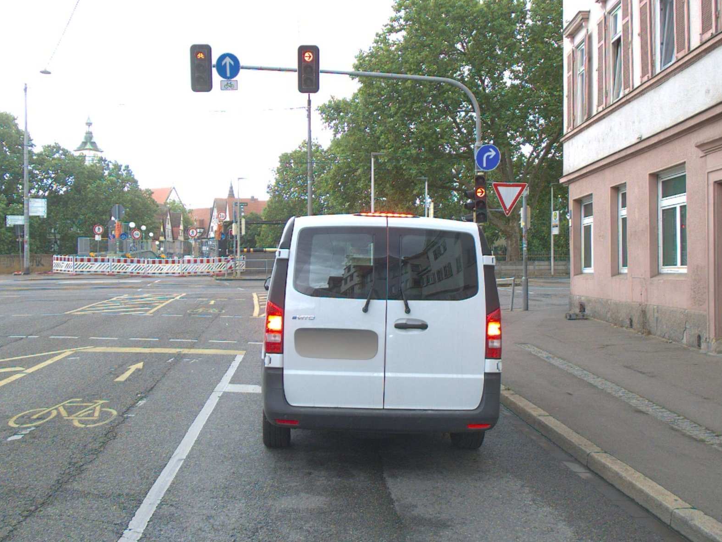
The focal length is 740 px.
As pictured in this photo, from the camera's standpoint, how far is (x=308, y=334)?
17.7 ft

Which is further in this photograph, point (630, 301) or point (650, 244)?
point (630, 301)

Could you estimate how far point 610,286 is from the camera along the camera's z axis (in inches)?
652

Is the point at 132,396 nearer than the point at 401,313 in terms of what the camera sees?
No

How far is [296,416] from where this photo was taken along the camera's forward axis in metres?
5.39

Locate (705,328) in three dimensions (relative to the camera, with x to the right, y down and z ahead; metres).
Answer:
(5.50, 0.87, 11.99)

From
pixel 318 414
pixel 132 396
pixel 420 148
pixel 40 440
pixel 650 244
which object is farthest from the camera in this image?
pixel 420 148

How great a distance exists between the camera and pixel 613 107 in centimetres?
1585

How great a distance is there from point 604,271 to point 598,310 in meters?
0.95

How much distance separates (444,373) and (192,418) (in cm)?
292

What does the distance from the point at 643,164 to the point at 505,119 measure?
2855cm

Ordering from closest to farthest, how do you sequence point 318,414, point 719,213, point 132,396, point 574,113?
point 318,414, point 132,396, point 719,213, point 574,113

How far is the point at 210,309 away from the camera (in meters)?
19.7

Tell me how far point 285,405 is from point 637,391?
5.15 meters

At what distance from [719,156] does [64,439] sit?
9974mm

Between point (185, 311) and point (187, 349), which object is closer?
point (187, 349)

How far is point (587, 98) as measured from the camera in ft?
57.7

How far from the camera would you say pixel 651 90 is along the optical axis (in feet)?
46.1

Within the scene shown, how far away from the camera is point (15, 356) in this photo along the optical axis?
1093cm

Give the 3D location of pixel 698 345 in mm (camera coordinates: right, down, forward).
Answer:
(5494, 1151, 12219)

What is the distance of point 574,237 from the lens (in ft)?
62.9

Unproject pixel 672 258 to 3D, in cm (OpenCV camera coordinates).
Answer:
(591, -23, 1421)

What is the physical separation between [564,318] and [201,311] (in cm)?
898
